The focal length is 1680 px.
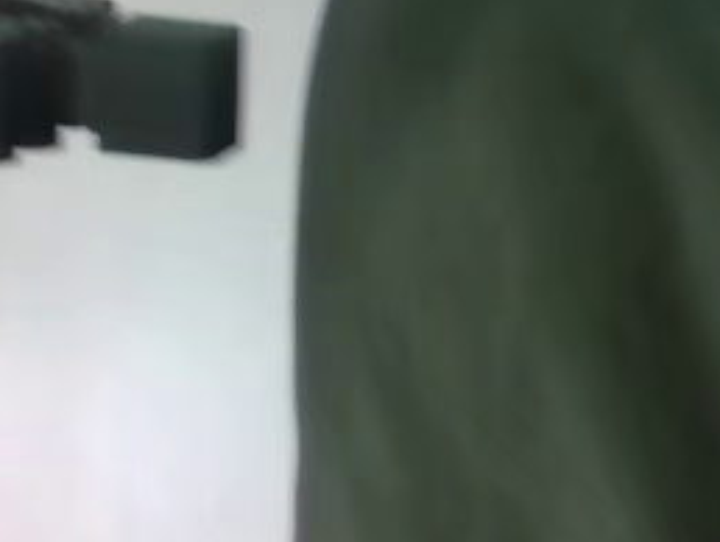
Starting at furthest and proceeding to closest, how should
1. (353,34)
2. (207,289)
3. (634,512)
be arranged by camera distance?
(207,289) → (353,34) → (634,512)

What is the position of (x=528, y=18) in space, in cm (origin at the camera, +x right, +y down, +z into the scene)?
(3.1, -4.6, 30.6)

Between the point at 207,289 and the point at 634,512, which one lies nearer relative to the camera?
the point at 634,512

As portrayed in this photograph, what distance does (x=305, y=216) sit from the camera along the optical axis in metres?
0.357

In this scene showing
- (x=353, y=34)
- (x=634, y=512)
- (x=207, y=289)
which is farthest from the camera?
(x=207, y=289)

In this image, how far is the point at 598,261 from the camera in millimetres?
295

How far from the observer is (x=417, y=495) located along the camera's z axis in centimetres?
32.0

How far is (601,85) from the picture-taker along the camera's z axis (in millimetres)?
296

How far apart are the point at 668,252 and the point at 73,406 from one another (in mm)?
235

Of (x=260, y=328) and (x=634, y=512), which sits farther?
(x=260, y=328)

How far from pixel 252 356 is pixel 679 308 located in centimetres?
15.7

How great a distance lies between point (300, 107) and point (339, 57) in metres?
0.050

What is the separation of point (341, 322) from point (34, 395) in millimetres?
174

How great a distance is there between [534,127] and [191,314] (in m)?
0.149

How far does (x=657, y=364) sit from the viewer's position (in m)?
0.272

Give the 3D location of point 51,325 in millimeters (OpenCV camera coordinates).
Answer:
(-87, 15, 486)

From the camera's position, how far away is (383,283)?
1.091 feet

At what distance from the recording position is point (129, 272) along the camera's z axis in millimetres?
455

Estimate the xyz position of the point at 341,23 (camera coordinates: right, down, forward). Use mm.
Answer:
(-4, -52, 351)

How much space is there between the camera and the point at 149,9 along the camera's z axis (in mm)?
452

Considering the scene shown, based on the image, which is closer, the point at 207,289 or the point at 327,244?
the point at 327,244

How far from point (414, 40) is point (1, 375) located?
0.223m

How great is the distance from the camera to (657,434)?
0.877 feet
